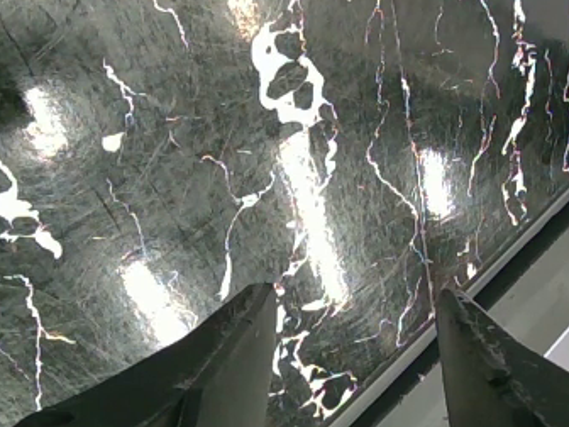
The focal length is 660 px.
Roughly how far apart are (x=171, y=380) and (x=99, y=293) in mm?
124

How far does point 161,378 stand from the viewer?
0.302 ft

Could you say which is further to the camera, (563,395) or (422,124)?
(422,124)

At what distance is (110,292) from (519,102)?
21.9 cm

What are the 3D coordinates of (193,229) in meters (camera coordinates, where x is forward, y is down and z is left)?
(0.222, 0.005, 0.029)

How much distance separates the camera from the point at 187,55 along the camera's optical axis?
19.3 cm

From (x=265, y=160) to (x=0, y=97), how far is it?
89 mm

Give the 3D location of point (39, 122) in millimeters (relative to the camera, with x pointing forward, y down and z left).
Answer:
(174, -23, 61)

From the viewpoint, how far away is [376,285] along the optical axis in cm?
30.7

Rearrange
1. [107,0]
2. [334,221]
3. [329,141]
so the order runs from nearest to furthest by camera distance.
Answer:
[107,0], [329,141], [334,221]

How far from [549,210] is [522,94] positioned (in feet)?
0.40

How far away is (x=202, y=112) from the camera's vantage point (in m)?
0.20

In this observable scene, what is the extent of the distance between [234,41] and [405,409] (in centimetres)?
25.8

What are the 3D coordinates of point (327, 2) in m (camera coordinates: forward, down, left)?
(0.216, -0.069, -0.015)

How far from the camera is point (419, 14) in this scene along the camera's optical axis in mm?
247

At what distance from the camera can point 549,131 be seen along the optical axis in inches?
14.02

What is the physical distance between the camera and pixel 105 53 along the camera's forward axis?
0.18m

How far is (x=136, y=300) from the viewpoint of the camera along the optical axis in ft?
0.72

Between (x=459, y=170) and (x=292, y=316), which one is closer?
(x=292, y=316)

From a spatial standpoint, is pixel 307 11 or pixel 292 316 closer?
pixel 307 11

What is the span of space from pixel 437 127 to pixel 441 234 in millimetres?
65

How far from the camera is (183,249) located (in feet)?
0.73

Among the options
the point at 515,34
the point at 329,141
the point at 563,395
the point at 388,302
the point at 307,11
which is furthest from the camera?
the point at 388,302
